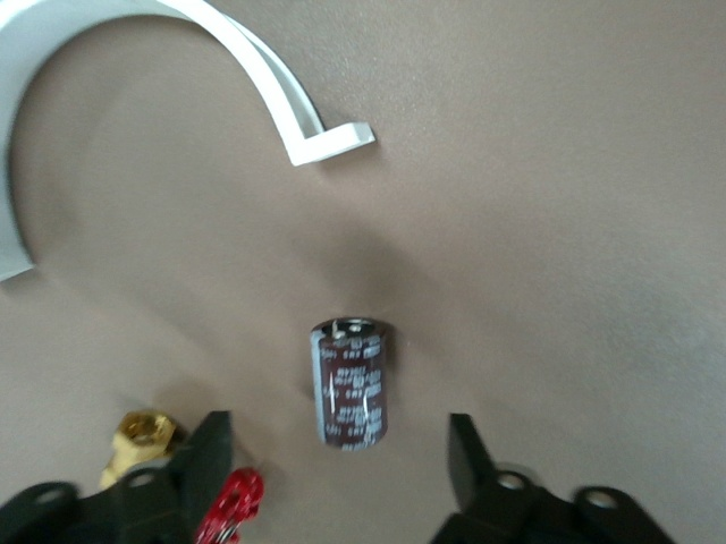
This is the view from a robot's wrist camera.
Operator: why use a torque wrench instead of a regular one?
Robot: It lets you tighten a fastener to a set torque so you don't over- or under-tighten it.
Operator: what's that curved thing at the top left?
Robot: It's a white, C-shaped curved piece with a bent tab at its end.
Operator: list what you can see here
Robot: capacitor, white curved piece, brass fitting, red object, black gripper fingers
Operator: What distance is the electrolytic capacitor located at (352, 382) from the camera at (inches)?
Robot: about 6.6 inches
Operator: In this image, which is closer: point (288, 402) or point (346, 388)?
Robot: point (346, 388)
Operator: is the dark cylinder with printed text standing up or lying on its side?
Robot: It looks like it's lying on its side on the surface.
